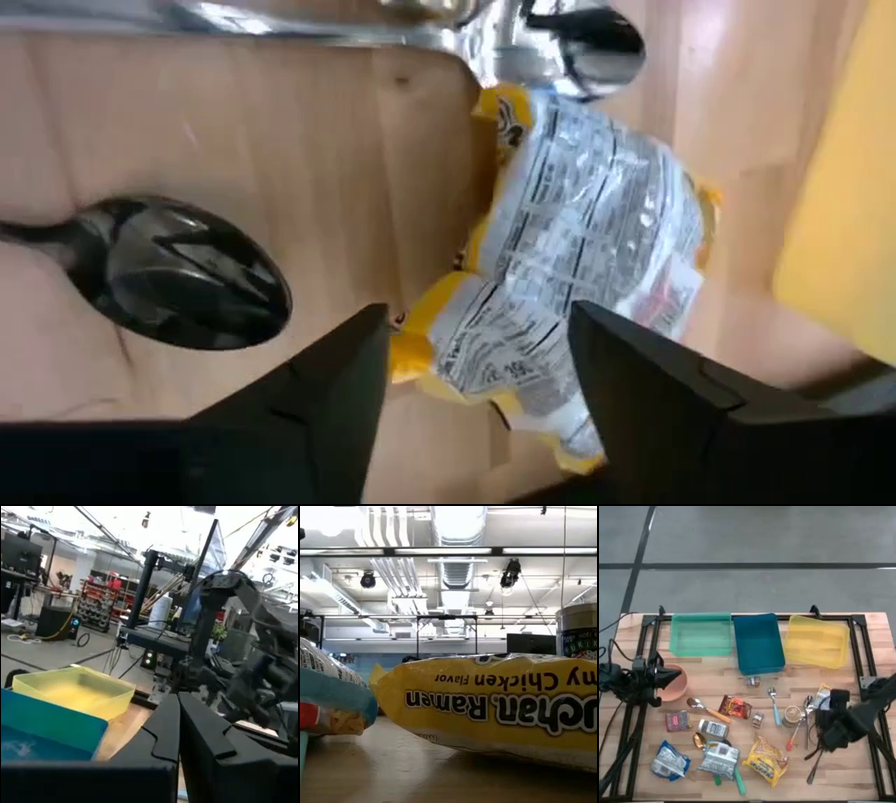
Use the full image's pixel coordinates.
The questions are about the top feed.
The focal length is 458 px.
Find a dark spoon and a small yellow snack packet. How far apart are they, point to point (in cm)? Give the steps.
Dark spoon: at (184, 285), depth ≈ 13.6 cm
Small yellow snack packet: at (588, 252), depth ≈ 14.0 cm
Difference in the image plane ≈ 12.2 cm
Depth difference = 14.0 − 13.6 = 0.4 cm
Distance = √(difference in the image plane² + depth difference²) = √(12.2² + 0.4²) = 12.2 cm
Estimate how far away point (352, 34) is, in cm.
14.5
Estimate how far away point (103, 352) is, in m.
0.147
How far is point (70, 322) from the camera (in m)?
0.141
